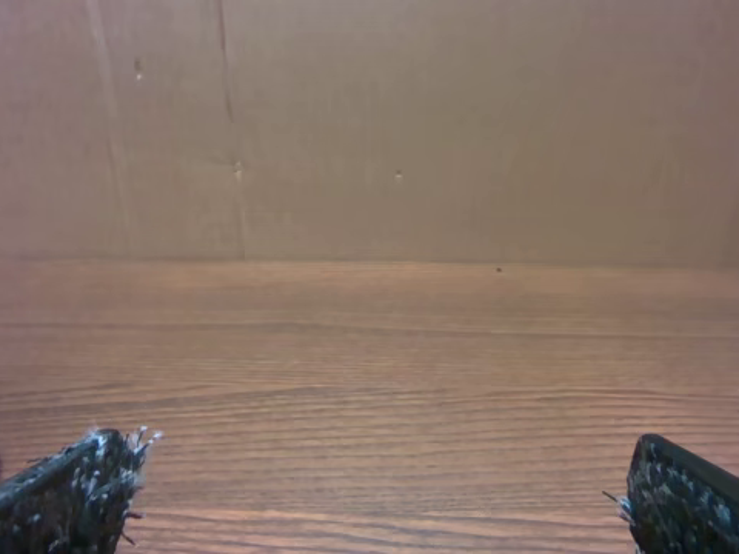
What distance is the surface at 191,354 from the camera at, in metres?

approx. 0.455 m

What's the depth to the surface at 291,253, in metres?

approx. 0.649 m

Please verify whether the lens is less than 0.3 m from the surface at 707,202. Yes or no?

no

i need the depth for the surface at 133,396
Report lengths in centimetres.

approx. 40.4 cm

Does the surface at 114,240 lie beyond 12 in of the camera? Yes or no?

yes

